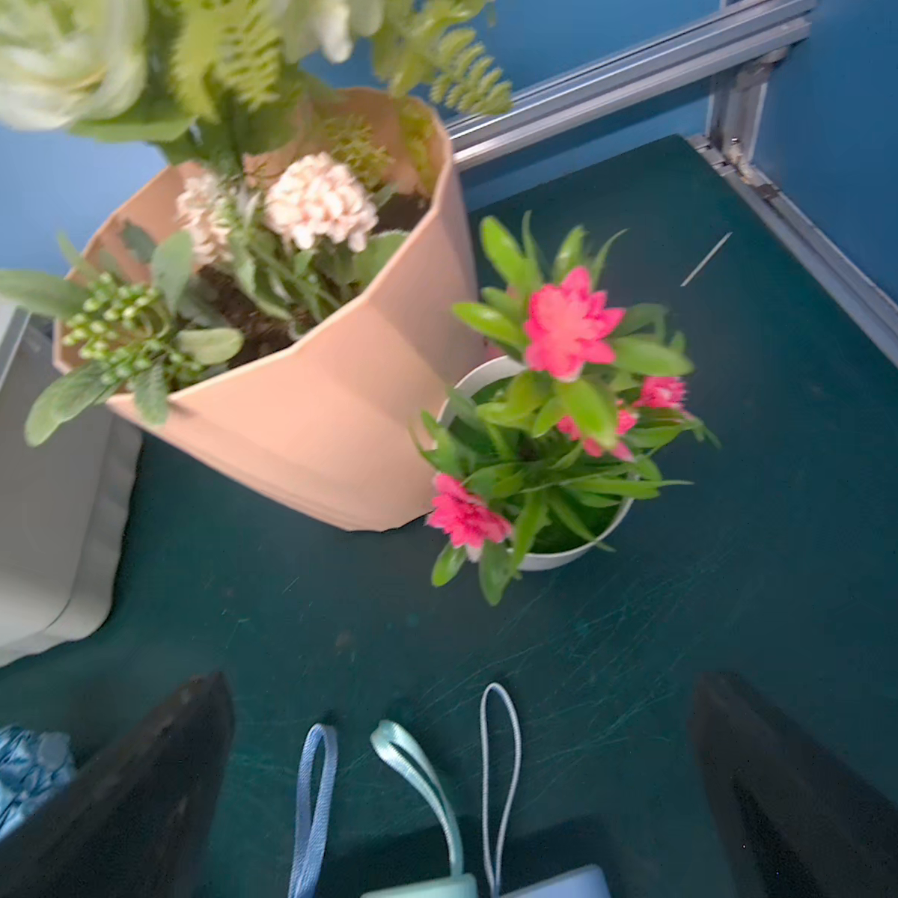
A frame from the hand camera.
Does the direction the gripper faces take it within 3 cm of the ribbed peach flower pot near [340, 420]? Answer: No
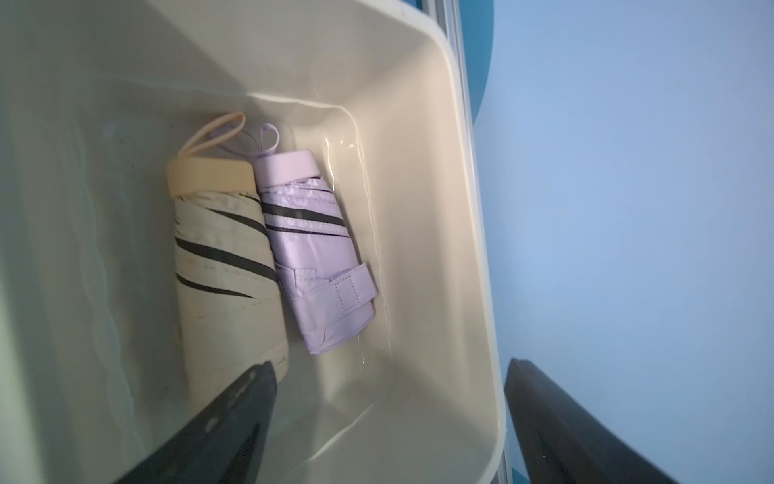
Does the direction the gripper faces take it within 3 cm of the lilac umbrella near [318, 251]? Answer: No
